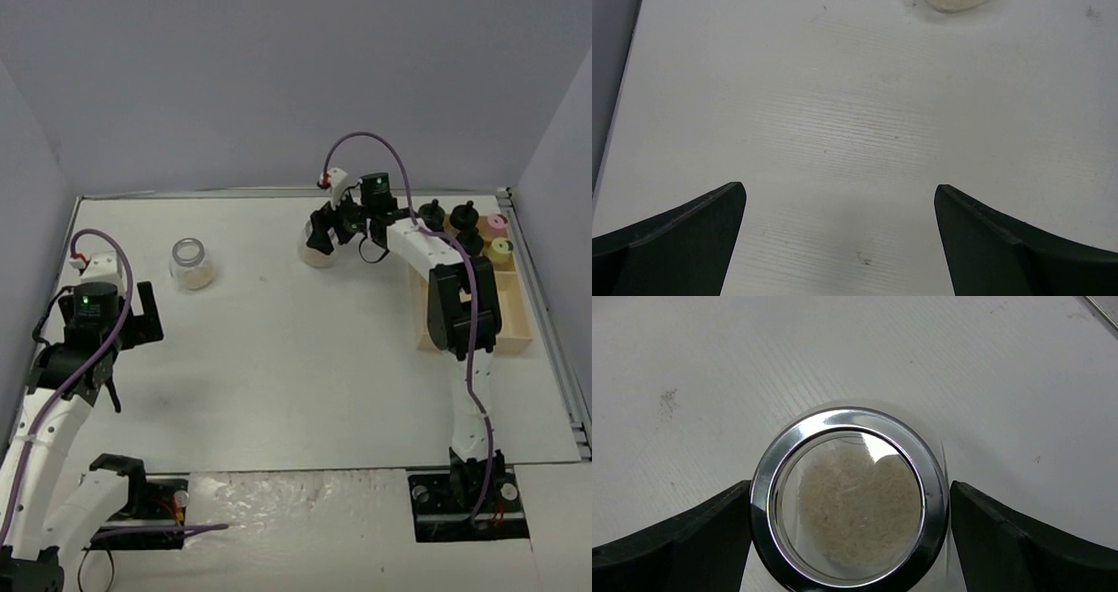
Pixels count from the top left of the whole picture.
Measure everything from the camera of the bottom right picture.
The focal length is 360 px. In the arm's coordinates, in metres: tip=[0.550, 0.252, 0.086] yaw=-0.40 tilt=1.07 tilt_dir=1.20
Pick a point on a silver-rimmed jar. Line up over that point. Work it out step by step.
Silver-rimmed jar: at (847, 508)
Where the gripper would land: (858, 497)
Gap right in the picture ≈ -0.007 m
Gap up in the picture ≈ -0.006 m
Picture right, in the arm's axes = (cos(yaw), sin(yaw)) = (cos(-0.40), sin(-0.40)) = (0.921, -0.389)
Picture up, in the arm's axes = (-sin(yaw), cos(yaw)) = (0.389, 0.921)
Move = gap right × picture right + gap up × picture up = -0.007 × (0.921, -0.389) + (-0.006) × (0.389, 0.921) = (-0.009, -0.003) m
Goal = tip + move = (0.550, 0.252) + (-0.009, -0.003) = (0.541, 0.249) m
Distance to move = √((-0.009)² + (-0.003)²) = 0.009 m
Already lined up (within 0.02 m)? 0.009 < 0.02, so yes
